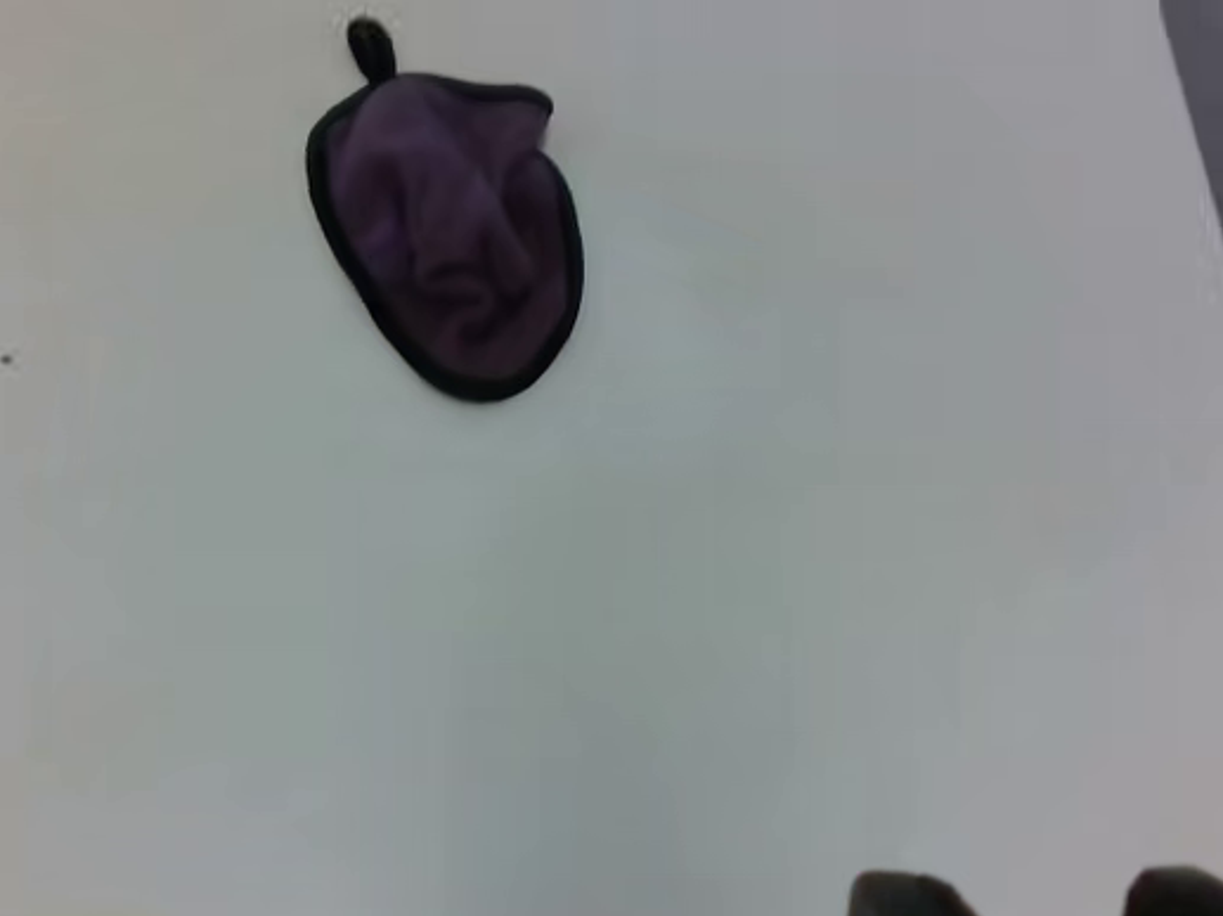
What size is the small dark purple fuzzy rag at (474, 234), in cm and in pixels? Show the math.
Real size ≈ 13.2 cm
Edges: (307, 165), (581, 278)
Size in pixels = √((581 - 307)² + (278 - 165)²) = 296 px
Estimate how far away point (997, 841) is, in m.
0.504
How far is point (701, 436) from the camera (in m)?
0.577
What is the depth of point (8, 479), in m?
0.545
